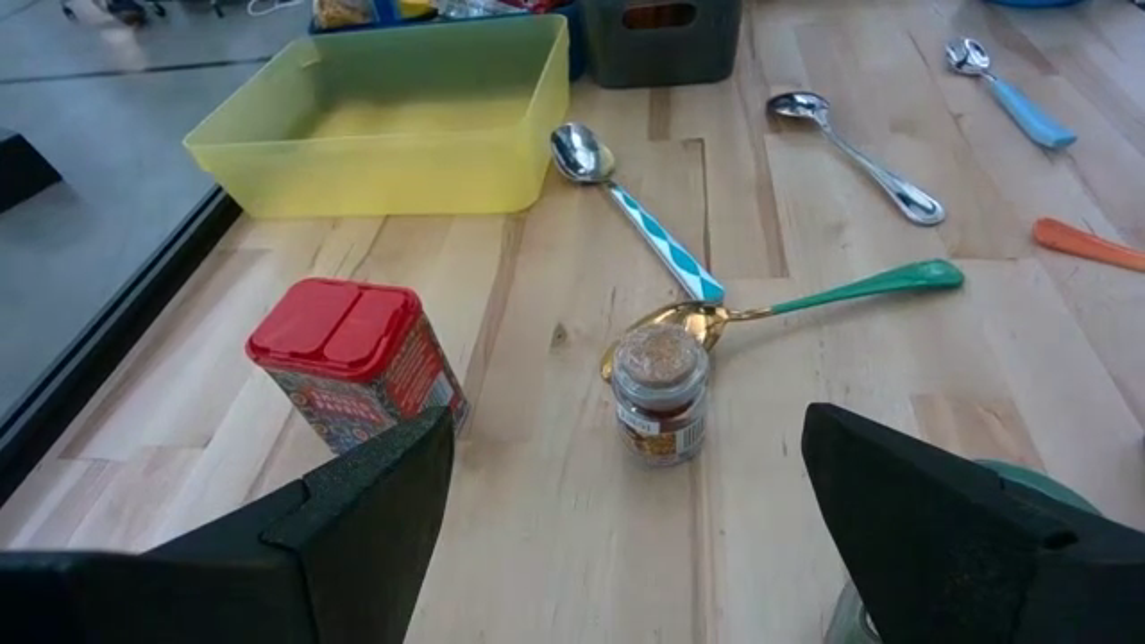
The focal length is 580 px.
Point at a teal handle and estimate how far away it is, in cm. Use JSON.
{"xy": [924, 276], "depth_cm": 30.0}
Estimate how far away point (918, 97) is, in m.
0.434
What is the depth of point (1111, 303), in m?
0.285
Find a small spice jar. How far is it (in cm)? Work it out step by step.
Pixel: (662, 356)
Opposite edges: (614, 394), (705, 394)
Size in pixels = 705 - 614 = 91 px
Real size ≈ 3.7 cm
Depth = focal length * real size / size in pixels = 580 * 3.7 / 91 = 23.6 cm
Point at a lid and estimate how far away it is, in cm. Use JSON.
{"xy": [328, 333], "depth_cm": 22.9}
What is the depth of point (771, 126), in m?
0.435
